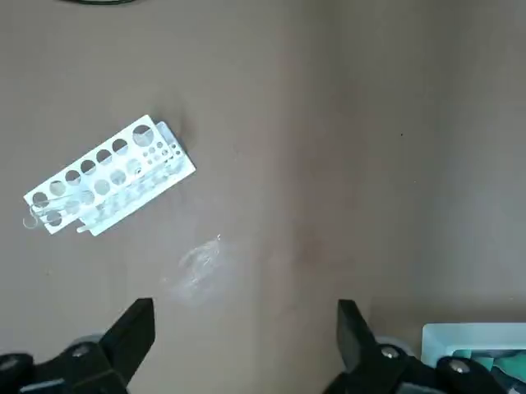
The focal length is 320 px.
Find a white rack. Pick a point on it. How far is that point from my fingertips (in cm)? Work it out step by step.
Where the fingertips would meet: at (247, 304), depth ≈ 15.6 cm
White rack: at (108, 177), depth ≈ 46.3 cm
Forward = object depth - fingertip depth = 46.3 - 15.6 = 30.7 cm
Right of the fingertips ≈ -22.0 cm
Down from the fingertips ≈ -8.6 cm
Total distance = √(forward² + right² + down²) = √(30.7² + (-22.0)² + (-8.6)²) = 38.7 cm
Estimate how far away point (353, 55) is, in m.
0.545
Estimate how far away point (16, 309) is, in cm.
59.0
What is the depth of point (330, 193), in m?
0.576
